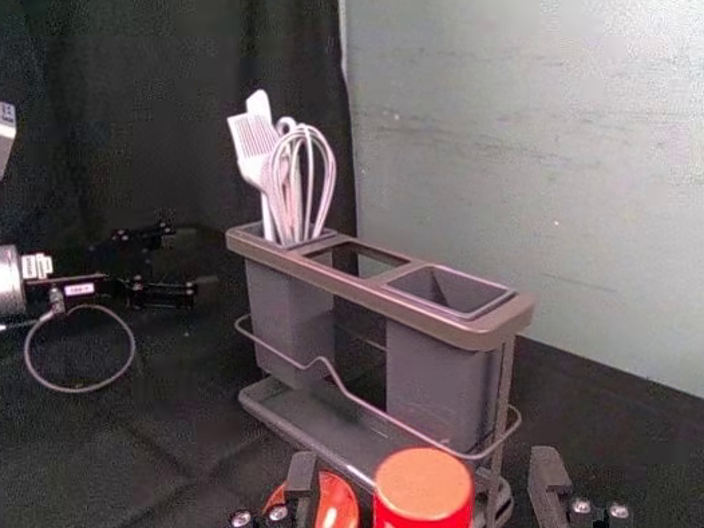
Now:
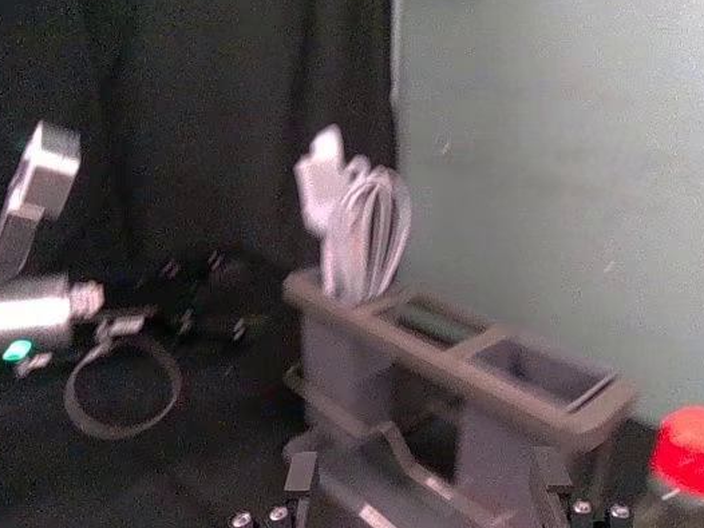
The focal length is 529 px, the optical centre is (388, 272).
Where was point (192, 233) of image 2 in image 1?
[147, 211]
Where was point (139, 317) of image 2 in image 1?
[91, 282]
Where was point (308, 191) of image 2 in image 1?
[240, 145]
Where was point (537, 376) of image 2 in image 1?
[455, 297]
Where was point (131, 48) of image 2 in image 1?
[71, 25]
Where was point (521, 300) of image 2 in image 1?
[474, 261]
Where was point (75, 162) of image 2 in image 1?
[12, 127]
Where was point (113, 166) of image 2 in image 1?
[60, 145]
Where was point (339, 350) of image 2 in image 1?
[279, 292]
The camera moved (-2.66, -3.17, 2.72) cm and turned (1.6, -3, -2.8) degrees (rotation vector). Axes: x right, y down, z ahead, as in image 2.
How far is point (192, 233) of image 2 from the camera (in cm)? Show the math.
In image 1: (147, 211)
Lens distortion: small
Without the rotation = (147, 211) rotated by (-1.6, 3, 2.8) degrees = (183, 216)
Disparity in y = 216 − 233 = -17 px
Pixels from centre = 216 − 272 = -56 px
Depth = (focal length × move down − pixels from centre × move ahead) / disparity = (529 × (-3.17) − (-56) × 2.72) / (-17) = (-1676.93 − (-152.32)) / (-17) = -1524.61 / (-17) = 89.7 cm
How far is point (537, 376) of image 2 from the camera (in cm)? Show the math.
In image 1: (455, 297)
Lens distortion: small
Without the rotation = (455, 297) rotated by (-1.6, 3, 2.8) degrees = (482, 316)
Disparity in y = 316 − 376 = -60 px
Pixels from centre = 316 − 272 = 44 px
Depth = (focal length × move down − pixels from centre × move ahead) / disparity = (529 × (-3.17) − 44 × 2.72) / (-60) = (-1676.93 − 119.68) / (-60) = -1796.61 / (-60) = 29.9 cm
